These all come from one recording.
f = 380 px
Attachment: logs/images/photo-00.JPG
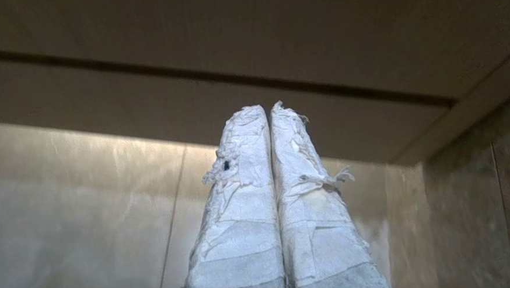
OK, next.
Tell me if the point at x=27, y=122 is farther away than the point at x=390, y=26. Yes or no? yes
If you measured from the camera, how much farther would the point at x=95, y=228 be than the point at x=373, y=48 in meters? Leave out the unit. 0.425
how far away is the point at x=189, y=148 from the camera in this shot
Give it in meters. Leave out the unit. 1.052
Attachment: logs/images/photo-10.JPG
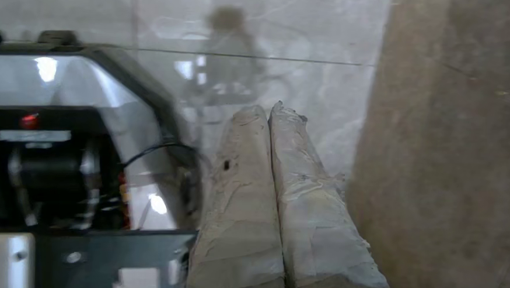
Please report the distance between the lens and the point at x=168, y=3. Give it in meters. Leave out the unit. 0.802
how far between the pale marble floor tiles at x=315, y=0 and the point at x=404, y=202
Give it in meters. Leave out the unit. 0.465
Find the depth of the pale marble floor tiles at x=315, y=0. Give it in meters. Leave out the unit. 0.824
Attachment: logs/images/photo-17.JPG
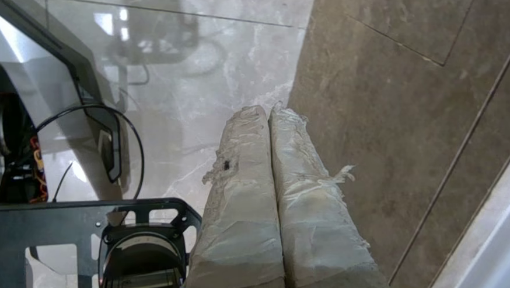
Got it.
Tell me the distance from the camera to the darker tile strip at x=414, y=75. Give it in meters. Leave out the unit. 0.563
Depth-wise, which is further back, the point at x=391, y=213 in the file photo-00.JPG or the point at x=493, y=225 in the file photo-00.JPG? point at x=391, y=213 in the file photo-00.JPG
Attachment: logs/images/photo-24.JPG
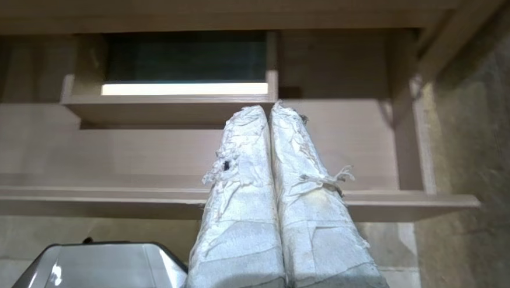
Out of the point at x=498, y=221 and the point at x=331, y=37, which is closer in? point at x=498, y=221
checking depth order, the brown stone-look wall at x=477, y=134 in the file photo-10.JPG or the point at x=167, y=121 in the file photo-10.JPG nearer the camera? brown stone-look wall at x=477, y=134 in the file photo-10.JPG
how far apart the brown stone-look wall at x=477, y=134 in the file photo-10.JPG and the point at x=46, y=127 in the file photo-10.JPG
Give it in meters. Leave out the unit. 0.714
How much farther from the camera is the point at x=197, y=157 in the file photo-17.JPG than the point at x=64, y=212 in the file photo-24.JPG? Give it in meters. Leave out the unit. 0.343
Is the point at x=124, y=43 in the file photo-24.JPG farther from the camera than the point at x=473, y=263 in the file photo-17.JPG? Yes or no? yes
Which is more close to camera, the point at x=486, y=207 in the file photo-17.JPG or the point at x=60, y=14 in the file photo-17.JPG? point at x=486, y=207 in the file photo-17.JPG
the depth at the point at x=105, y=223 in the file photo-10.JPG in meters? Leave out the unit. 0.864
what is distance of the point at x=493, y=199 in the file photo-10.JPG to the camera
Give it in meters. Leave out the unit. 0.534
